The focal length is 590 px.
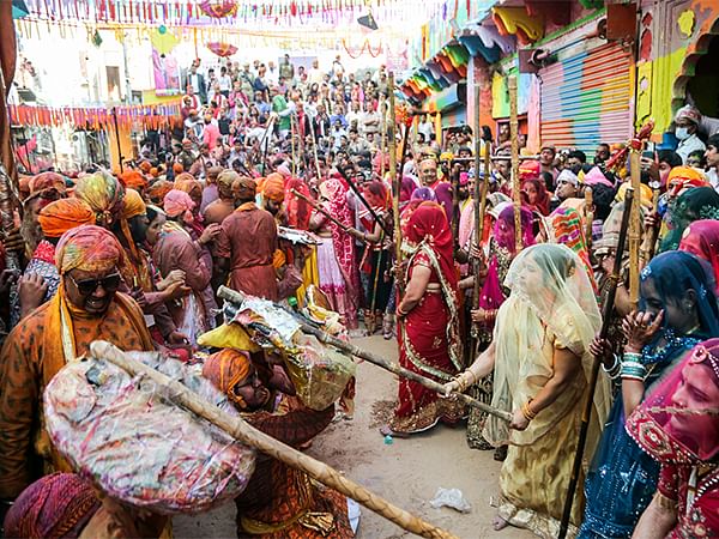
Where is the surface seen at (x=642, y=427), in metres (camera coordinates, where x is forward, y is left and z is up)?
(1.74, -0.83, -0.46)

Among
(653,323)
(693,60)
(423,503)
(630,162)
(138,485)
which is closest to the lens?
(138,485)

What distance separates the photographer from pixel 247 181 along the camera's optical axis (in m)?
5.49

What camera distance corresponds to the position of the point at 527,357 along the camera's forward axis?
10.8 ft

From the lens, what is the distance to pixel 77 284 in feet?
8.00

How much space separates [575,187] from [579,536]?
448 centimetres

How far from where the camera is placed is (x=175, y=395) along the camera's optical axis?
5.29 feet

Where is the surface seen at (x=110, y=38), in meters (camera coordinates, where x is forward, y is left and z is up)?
(29.73, 12.52, 11.62)

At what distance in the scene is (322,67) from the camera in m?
29.9

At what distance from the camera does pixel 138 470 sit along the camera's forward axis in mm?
1438

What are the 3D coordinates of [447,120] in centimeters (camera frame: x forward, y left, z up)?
(2211, -330, 559)

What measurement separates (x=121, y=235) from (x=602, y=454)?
10.7 ft

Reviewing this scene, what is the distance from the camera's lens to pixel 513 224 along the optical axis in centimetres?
450

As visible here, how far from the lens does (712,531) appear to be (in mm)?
1613

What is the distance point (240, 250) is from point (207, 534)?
2540 millimetres

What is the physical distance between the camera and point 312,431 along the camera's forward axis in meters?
2.78

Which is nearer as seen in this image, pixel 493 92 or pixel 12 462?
pixel 12 462

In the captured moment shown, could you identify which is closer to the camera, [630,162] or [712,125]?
[630,162]

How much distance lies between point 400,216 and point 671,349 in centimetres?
344

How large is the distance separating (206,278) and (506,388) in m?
2.46

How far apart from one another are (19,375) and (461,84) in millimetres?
17664

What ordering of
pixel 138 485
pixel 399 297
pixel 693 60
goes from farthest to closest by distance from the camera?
pixel 693 60 → pixel 399 297 → pixel 138 485

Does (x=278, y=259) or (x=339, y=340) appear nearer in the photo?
(x=339, y=340)
